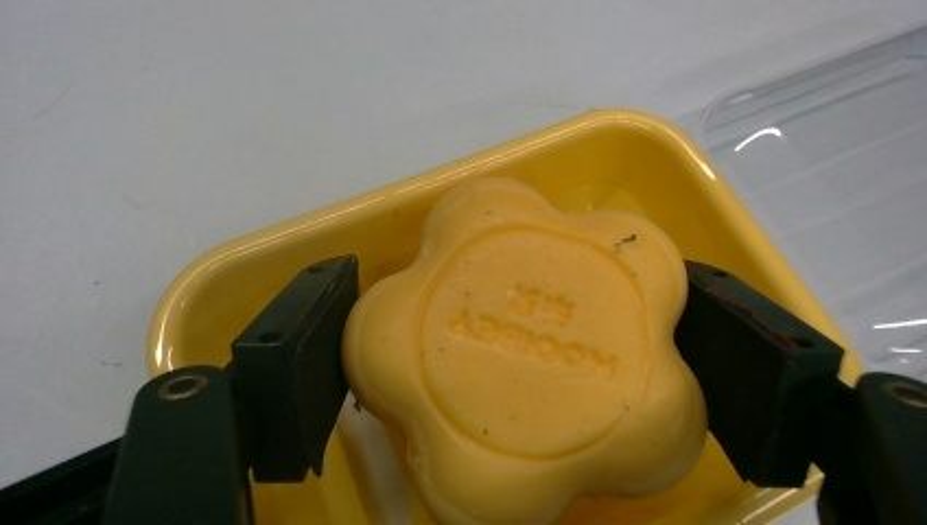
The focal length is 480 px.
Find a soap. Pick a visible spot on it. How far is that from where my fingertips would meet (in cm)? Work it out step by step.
Where the fingertips would meet: pixel (504, 294), depth ≈ 11.4 cm
Soap: pixel (517, 366), depth ≈ 6.9 cm
Ahead = object depth - fingertip depth = 6.9 - 11.4 = -4.5 cm
Right of the fingertips ≈ -0.2 cm
Down from the fingertips ≈ 0.8 cm
Distance = √(ahead² + right² + down²) = √((-4.5)² + (-0.2)² + 0.8²) = 4.6 cm
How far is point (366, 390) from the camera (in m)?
0.07
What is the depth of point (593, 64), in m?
0.17
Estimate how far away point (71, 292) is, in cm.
13.2
